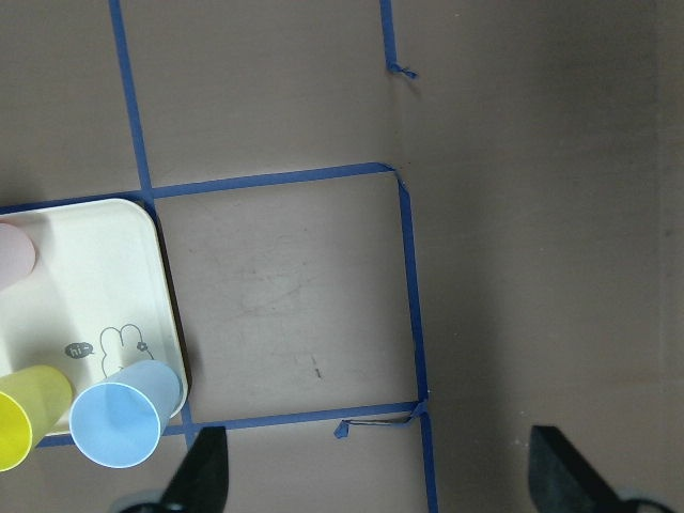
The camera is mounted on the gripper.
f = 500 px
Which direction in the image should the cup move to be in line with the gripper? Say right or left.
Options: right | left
right

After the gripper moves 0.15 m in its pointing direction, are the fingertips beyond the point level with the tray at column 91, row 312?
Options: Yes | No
No

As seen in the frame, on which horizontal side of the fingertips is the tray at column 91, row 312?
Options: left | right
left

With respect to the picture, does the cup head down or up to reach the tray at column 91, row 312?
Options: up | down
up

